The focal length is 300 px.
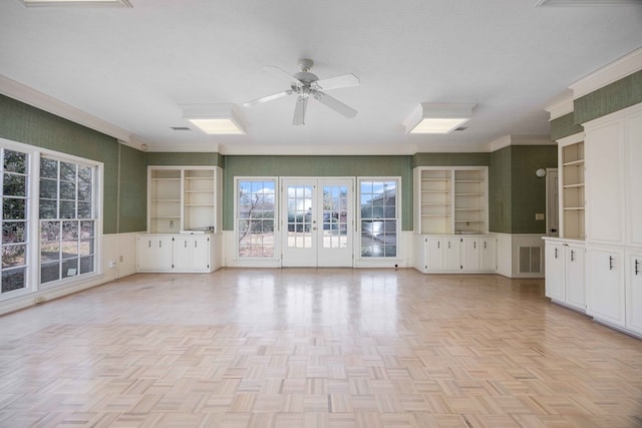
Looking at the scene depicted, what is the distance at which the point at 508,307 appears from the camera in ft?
13.6

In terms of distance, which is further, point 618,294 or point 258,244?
point 258,244

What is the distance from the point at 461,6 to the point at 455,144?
4804 mm

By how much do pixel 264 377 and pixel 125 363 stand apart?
124 centimetres

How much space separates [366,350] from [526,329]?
1947 mm

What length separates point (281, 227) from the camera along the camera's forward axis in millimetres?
7184

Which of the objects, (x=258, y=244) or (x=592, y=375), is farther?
(x=258, y=244)

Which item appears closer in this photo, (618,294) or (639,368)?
(639,368)

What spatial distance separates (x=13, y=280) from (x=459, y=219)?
8.02 metres

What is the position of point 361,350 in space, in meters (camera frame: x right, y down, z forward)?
(0.38, 1.27, 2.77)

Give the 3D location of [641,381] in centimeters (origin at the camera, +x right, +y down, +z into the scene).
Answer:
(244, 128, 227)

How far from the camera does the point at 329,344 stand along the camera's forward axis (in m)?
2.91

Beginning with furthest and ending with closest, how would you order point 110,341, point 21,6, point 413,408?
point 110,341 > point 21,6 > point 413,408

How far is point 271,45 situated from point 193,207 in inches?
209

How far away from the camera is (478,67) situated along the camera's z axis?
323 centimetres

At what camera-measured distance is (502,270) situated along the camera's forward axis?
6406 mm

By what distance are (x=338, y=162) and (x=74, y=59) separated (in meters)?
5.11

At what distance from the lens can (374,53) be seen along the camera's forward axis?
2963 mm

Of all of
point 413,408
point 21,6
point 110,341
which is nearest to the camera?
point 413,408

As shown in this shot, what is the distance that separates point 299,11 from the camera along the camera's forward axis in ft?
7.72

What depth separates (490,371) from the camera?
2.41m

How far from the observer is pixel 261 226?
7.22 m

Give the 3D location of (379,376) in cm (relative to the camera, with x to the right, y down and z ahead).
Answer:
(46, 127, 233)
